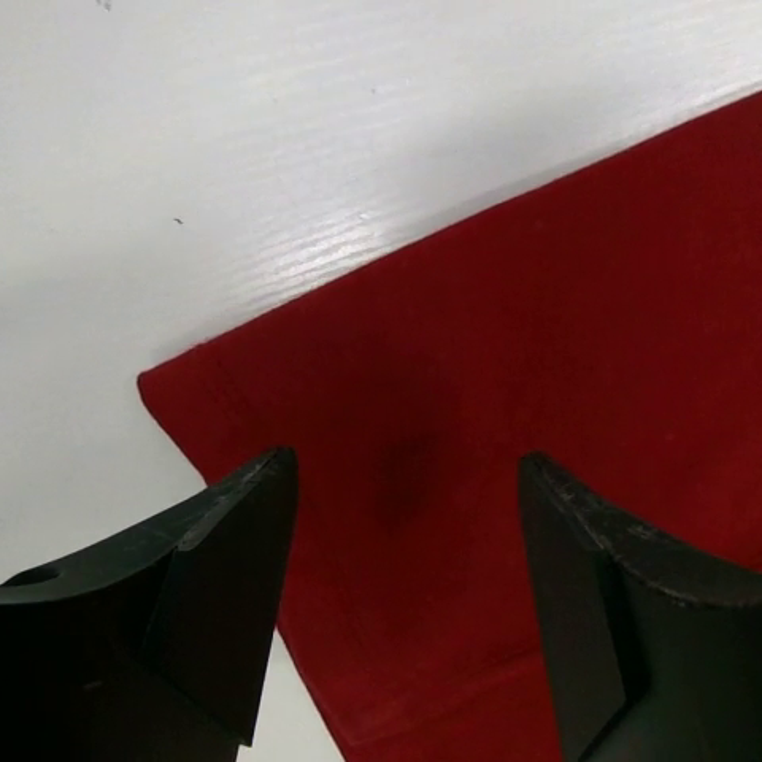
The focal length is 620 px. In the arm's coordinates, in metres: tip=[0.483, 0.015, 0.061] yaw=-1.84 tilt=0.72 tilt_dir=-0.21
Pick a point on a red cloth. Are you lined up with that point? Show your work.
Red cloth: pixel (696, 318)
Spot straight below the gripper: (415, 422)
Gap right in the image ≈ 0.081 m
Gap up in the image ≈ 0.031 m
Image right, in the arm's axes = (cos(yaw), sin(yaw)) = (cos(-1.84), sin(-1.84)) = (-0.266, -0.964)
Image up, in the arm's axes = (-sin(yaw), cos(yaw)) = (0.964, -0.266)
Move = gap right × image right + gap up × image up = 0.081 × (-0.266, -0.964) + 0.031 × (0.964, -0.266) = (0.008, -0.086) m
New position = tip + move = (0.483, 0.015) + (0.008, -0.086) = (0.491, -0.071) m
Distance to move = √(0.008² + (-0.086)²) = 0.086 m
Lined up (within 0.02 m)? 0.086 ≥ 0.02, so no
